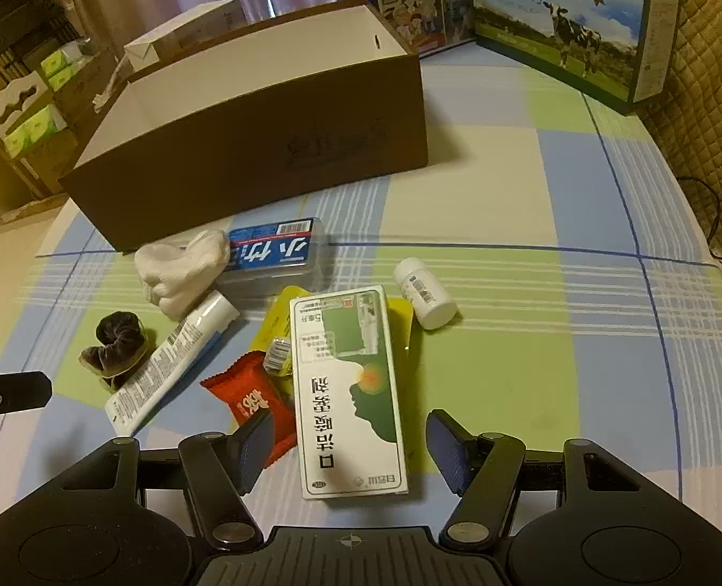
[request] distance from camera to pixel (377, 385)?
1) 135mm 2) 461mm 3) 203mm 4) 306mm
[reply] 3
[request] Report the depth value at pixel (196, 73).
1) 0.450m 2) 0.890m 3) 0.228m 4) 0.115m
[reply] 1
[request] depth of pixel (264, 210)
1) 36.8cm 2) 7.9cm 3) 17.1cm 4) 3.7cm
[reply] 1
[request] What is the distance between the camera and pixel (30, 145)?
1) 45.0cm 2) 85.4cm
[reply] 2
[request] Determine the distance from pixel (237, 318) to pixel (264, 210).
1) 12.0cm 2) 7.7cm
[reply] 1
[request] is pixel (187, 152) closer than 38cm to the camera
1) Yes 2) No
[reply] 1
